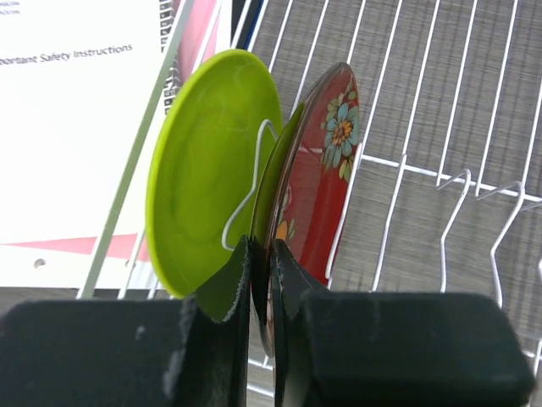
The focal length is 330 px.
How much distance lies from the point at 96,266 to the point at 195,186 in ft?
0.45

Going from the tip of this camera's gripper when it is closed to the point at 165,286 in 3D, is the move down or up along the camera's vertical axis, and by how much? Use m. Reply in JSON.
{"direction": "down", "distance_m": 0.022}

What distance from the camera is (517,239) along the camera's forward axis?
26.0 cm

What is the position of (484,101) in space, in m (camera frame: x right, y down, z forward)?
(0.180, -0.088, 0.278)

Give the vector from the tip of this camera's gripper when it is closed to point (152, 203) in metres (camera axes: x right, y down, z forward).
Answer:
(-0.051, -0.019, 0.001)

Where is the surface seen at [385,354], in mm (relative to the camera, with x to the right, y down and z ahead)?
(11, 14, 31)

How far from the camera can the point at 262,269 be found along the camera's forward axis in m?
0.13

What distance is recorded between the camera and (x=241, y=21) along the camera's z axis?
29.5 centimetres

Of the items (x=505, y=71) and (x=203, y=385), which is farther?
(x=505, y=71)

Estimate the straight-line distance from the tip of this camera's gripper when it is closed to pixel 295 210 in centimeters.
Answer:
4.2

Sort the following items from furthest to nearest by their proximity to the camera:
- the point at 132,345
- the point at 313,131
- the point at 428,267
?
the point at 428,267, the point at 313,131, the point at 132,345

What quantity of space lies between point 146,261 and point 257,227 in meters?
0.16

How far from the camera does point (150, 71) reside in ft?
0.91

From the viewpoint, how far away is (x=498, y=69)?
11.04 inches

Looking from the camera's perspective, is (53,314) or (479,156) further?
(479,156)

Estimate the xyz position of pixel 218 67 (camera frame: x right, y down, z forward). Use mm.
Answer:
(-27, -70, 168)

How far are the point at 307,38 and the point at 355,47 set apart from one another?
0.04m

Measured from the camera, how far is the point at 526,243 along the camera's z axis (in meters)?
0.26

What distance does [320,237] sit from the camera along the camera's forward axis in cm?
22.1

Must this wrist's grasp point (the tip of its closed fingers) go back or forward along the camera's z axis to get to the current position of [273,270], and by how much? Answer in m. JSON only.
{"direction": "back", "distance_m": 0.042}

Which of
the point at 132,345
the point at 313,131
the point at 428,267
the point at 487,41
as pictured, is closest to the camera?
the point at 132,345

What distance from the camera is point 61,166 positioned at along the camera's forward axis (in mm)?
269

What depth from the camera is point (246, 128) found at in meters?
0.21

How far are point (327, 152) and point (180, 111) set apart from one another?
0.303 feet

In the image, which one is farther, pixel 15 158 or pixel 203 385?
pixel 15 158

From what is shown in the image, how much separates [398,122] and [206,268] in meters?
0.20
